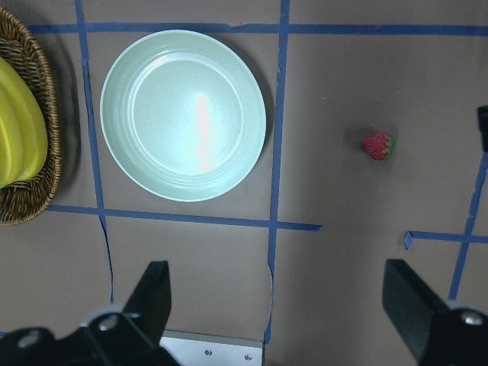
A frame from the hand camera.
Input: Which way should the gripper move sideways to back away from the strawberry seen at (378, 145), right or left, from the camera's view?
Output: Left.
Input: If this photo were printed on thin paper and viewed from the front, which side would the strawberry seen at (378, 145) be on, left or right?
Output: Right.
